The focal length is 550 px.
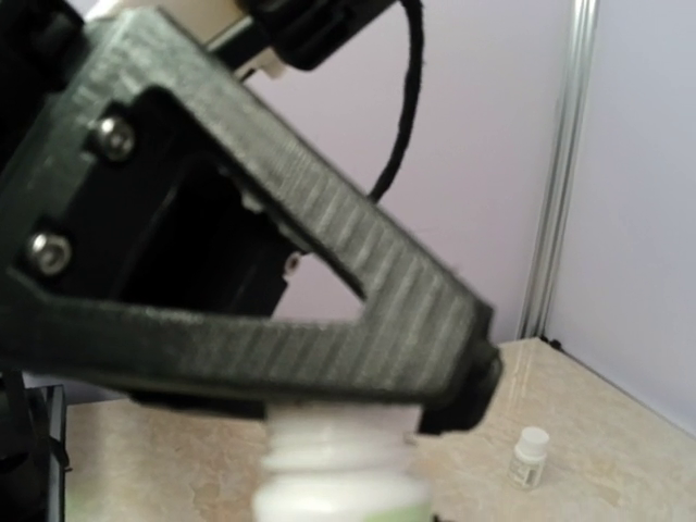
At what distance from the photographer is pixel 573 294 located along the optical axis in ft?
2.823

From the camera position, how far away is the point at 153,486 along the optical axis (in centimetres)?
49.4

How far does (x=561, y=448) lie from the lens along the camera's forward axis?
594 millimetres

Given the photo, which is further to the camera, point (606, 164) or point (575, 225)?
point (575, 225)

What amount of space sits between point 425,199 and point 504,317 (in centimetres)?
28.0

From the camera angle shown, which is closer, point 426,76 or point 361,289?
point 361,289

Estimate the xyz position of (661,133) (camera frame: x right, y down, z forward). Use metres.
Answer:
(0.433, -0.174, 0.681)

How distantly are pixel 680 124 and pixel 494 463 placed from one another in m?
0.495

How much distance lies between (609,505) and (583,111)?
57.8cm

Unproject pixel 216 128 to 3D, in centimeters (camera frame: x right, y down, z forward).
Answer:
(-1.8, -1.9, 7.9)

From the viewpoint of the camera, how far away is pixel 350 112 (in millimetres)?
682

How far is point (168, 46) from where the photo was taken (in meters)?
0.083

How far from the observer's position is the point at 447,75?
72.1cm

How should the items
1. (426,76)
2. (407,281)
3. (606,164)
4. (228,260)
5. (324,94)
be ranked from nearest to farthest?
(407,281) → (228,260) → (324,94) → (426,76) → (606,164)

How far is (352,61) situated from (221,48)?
1.877 feet

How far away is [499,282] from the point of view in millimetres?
888

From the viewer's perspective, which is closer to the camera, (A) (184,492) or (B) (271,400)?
(B) (271,400)

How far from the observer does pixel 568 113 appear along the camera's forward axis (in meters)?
0.814

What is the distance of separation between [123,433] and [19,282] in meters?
0.559

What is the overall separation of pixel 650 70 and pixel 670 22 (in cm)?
7.1

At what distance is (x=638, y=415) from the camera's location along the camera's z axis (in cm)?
66.3

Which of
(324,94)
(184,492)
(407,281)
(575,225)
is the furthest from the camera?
(575,225)

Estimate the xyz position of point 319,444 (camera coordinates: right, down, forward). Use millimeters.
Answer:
(-3, 25, 75)
